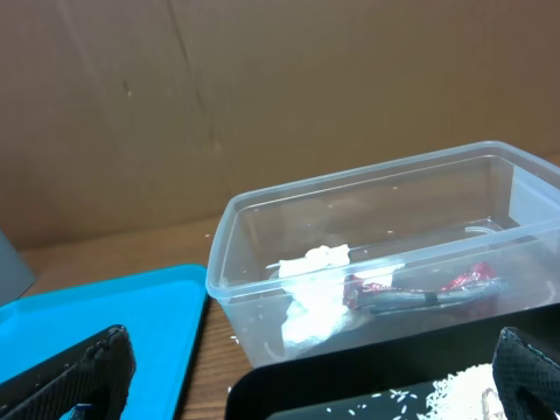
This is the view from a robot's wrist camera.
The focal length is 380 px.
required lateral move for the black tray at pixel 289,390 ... Left.
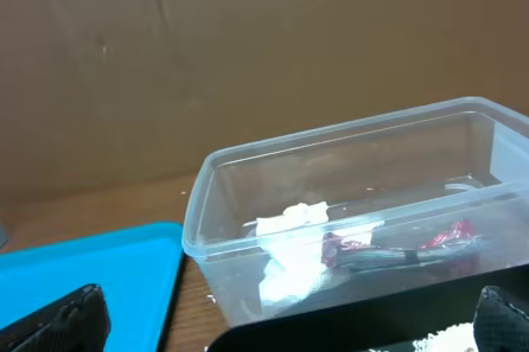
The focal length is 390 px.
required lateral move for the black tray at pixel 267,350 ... Left.
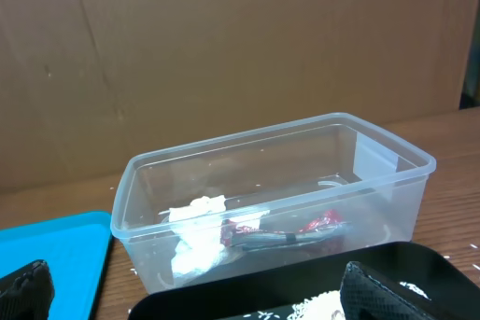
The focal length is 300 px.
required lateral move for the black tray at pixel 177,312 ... Left.
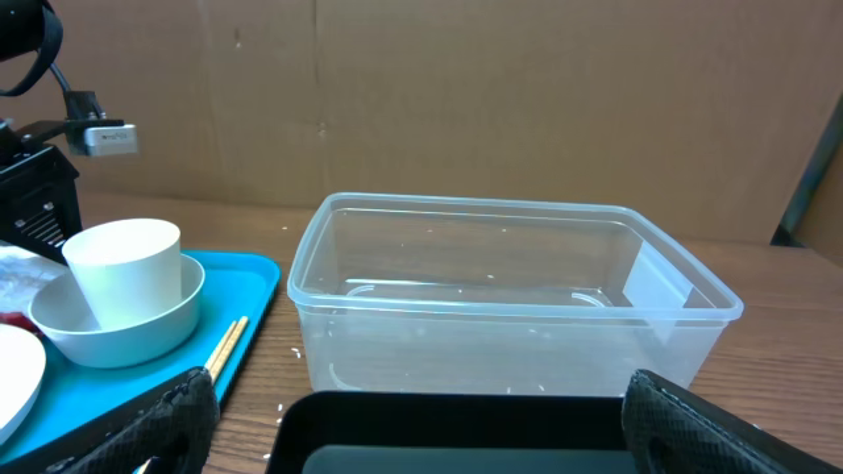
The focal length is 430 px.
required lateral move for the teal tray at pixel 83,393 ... Left.
